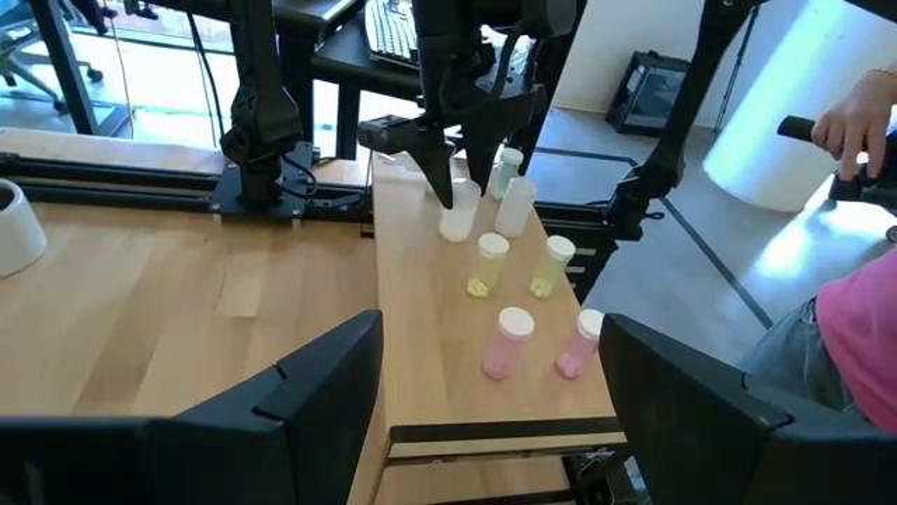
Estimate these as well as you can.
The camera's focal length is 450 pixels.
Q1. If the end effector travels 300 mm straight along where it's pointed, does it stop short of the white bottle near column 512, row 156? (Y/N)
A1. Y.

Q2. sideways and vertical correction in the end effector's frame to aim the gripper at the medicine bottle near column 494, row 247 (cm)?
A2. It's 2.4 cm right and 7.0 cm down in the gripper's frame.

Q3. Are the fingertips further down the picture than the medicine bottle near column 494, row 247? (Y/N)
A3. Y.

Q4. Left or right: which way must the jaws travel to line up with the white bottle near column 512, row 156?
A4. The answer is right.

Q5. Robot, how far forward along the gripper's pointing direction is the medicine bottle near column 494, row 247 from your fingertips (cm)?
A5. 27.2 cm ahead.

